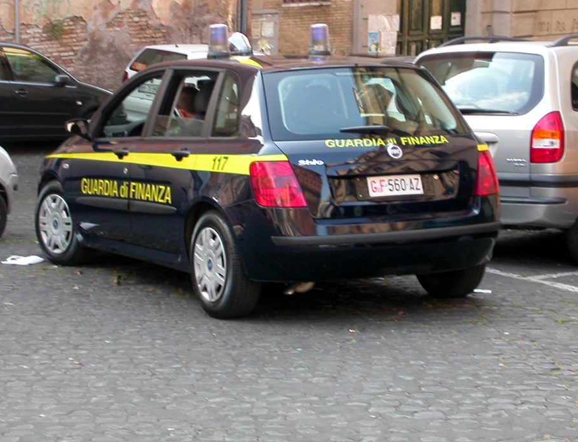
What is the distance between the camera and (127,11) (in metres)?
22.1

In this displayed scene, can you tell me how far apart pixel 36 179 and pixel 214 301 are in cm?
816

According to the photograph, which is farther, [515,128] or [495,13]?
[495,13]

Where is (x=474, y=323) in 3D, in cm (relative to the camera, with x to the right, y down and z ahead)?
(112, 62, 680)

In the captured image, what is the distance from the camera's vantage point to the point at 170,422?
4815 mm

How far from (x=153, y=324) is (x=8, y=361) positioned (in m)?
1.10

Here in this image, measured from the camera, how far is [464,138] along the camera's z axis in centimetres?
691

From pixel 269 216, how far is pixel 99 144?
219cm

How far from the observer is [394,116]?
679 centimetres

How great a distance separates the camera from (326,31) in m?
7.60

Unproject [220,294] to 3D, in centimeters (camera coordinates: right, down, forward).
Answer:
(-42, 45, 675)

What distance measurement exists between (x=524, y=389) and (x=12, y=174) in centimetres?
605

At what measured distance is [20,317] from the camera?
6867 mm

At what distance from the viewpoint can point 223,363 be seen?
581cm

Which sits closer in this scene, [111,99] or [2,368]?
[2,368]

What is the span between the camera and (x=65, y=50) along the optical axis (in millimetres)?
21730

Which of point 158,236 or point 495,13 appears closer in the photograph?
point 158,236

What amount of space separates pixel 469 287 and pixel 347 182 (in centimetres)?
147

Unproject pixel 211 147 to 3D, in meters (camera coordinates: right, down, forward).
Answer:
(-0.47, -0.45, 6.83)

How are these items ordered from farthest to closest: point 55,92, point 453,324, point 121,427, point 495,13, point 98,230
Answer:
point 495,13 > point 55,92 > point 98,230 > point 453,324 > point 121,427

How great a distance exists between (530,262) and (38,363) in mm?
4731

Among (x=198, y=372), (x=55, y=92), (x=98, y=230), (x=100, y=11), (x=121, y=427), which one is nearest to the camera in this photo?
(x=121, y=427)

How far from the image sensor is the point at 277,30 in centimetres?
2485
